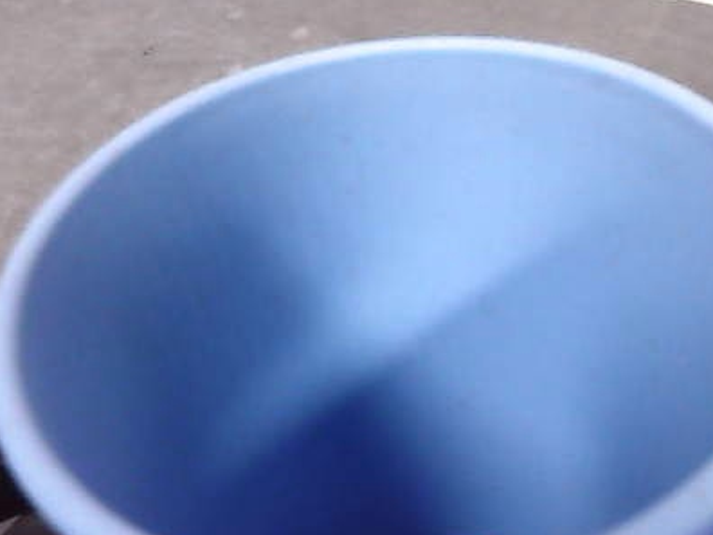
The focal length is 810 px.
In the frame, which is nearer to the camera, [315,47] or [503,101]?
[503,101]

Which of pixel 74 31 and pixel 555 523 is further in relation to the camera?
pixel 74 31

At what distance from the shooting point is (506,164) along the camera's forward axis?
111 mm

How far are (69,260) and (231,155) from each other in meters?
0.026

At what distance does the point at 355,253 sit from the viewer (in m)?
0.123

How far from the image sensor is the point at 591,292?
11.3 centimetres

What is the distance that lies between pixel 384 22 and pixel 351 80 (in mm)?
595

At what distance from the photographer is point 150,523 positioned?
0.102 meters

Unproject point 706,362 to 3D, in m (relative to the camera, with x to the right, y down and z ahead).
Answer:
(0.041, 0.011, 0.091)

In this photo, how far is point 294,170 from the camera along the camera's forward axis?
4.46 inches

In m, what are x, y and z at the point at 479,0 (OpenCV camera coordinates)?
(0.106, -0.228, 0.696)

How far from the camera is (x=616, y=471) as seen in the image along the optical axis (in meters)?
0.119

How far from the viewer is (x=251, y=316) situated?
4.65 inches

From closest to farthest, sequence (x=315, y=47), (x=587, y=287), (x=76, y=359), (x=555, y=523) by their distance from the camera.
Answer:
1. (x=76, y=359)
2. (x=587, y=287)
3. (x=555, y=523)
4. (x=315, y=47)

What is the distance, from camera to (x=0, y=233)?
520mm

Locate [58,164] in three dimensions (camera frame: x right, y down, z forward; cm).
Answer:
(-19.6, -6.8, 56.3)

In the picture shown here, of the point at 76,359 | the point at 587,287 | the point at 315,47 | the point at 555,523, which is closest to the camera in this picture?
the point at 76,359

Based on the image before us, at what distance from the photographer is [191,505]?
11.4cm

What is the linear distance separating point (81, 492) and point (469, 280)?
2.82 inches

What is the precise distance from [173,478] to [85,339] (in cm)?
2.7

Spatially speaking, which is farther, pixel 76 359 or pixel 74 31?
pixel 74 31

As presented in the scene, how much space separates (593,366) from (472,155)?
0.036 meters
